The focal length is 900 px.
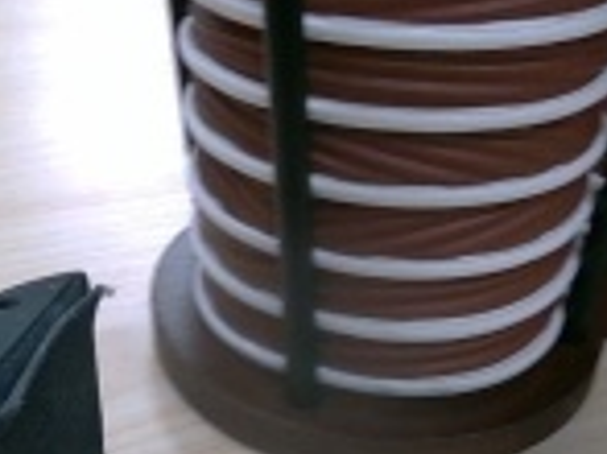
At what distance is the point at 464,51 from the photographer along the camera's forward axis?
14.3 centimetres

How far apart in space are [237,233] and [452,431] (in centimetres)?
5.7

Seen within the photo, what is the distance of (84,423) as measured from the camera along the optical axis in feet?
0.302

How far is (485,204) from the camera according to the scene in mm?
157

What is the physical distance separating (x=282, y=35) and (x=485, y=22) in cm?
3.2

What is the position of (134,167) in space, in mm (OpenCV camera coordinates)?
(-54, -19, 289)

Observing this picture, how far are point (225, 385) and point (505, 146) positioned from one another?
75 millimetres

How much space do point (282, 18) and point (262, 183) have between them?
3.6 centimetres

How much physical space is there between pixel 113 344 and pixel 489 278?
0.092m

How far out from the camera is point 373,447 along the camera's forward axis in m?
0.172

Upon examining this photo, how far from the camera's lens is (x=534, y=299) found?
177 mm

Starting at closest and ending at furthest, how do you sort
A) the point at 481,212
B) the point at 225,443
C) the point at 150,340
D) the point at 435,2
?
the point at 435,2 → the point at 481,212 → the point at 225,443 → the point at 150,340

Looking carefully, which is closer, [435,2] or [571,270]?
[435,2]

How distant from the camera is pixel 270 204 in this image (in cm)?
16.6

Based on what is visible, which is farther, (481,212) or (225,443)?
(225,443)

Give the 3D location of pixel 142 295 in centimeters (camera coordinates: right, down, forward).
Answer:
(-4.0, 1.7, 22.8)

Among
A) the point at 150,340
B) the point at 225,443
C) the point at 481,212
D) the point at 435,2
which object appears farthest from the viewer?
the point at 150,340

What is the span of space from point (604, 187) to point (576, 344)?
38 millimetres

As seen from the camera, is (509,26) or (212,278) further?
(212,278)

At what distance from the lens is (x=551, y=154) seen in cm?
16.0

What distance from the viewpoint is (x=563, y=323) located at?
7.75 inches

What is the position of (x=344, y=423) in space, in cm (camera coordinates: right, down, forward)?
(0.8, 3.9, 17.5)

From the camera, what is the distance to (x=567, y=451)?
0.606 ft
